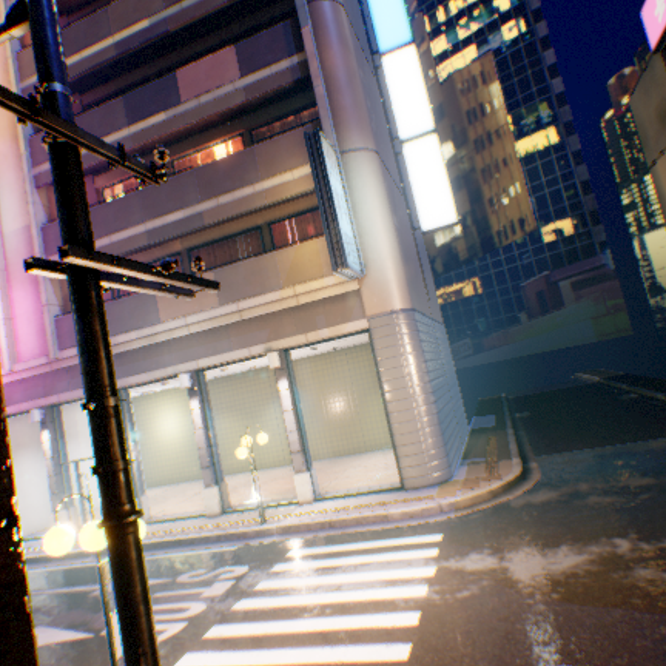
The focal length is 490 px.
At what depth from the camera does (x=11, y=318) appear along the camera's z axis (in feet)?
54.7

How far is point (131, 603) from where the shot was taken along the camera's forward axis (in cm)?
316

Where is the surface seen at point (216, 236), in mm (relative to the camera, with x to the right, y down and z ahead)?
(-3731, -3106, 15769)

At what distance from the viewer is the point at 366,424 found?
20483mm

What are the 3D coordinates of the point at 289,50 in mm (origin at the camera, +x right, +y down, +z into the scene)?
(-1229, -7922, 13703)

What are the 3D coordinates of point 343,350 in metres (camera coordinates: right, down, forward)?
(0.42, 0.73, 20.90)

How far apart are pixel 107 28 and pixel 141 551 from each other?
17821 mm

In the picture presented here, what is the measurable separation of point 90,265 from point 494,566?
23.2 ft

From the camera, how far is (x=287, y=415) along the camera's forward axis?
1358cm

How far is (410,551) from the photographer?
887cm

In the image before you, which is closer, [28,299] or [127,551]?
[127,551]

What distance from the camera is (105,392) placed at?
3.32 m

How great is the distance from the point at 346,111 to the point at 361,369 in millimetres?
10490

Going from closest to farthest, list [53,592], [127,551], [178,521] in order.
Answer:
[127,551] < [53,592] < [178,521]

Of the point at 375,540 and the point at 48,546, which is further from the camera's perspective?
the point at 375,540

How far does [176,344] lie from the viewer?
14740 mm

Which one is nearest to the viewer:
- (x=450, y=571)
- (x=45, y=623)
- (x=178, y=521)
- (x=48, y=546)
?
(x=48, y=546)

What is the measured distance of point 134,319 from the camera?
14985 mm

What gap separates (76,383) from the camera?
15851 millimetres

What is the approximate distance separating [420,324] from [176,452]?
14852mm

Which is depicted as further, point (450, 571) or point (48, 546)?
point (450, 571)

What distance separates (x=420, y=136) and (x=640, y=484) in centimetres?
1307

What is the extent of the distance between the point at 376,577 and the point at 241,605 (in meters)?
2.25
